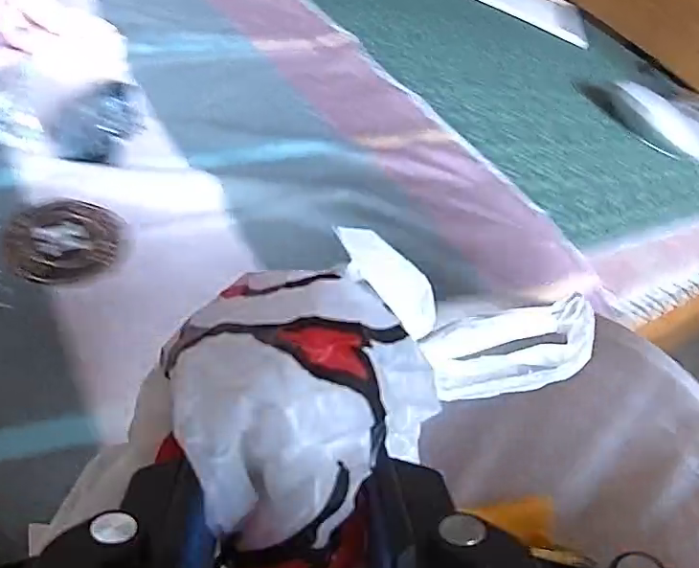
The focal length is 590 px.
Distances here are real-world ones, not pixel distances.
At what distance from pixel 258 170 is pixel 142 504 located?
15.31 inches

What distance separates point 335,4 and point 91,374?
0.71 meters

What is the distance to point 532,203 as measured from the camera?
544 millimetres

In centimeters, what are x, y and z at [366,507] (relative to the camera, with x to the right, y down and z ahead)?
(0.4, 3.9, 9.8)

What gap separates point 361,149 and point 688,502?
1.263 ft

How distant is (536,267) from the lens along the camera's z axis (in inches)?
18.52

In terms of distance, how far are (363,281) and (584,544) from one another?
0.31 meters

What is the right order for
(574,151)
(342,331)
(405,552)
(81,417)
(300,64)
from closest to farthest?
(405,552) < (342,331) < (81,417) < (300,64) < (574,151)

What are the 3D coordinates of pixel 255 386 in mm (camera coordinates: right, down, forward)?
(-16, 17, 98)

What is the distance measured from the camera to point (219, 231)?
0.39 meters

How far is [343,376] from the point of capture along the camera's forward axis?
104 millimetres

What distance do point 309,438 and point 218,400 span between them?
17 millimetres

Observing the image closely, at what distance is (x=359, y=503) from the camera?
0.10m

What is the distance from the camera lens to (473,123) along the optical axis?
0.64 metres

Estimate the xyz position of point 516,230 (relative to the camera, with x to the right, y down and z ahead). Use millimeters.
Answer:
(146, -46, 497)

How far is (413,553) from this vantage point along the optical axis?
0.251 feet

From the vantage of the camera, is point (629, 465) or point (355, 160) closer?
point (629, 465)

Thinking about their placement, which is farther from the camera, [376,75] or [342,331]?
[376,75]

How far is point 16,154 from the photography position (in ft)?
1.25

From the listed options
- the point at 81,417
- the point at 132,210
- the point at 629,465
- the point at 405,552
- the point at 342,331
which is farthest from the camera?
the point at 132,210

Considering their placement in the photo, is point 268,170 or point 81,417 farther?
point 268,170

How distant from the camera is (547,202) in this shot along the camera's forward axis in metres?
0.56

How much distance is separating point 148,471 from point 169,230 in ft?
1.00
